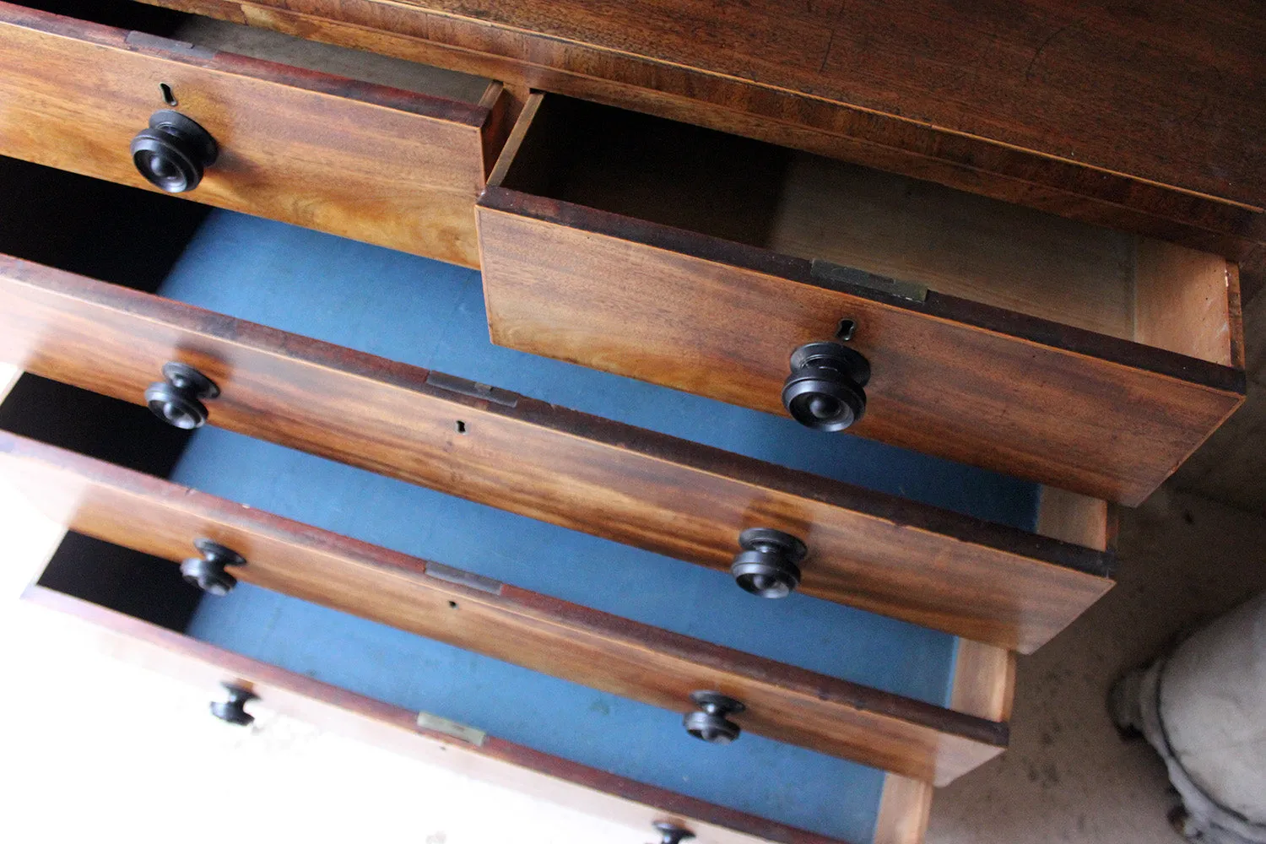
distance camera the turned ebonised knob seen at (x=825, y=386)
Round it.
0.92 m

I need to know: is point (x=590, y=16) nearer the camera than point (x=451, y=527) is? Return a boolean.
true

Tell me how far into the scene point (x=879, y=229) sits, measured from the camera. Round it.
1.08 m

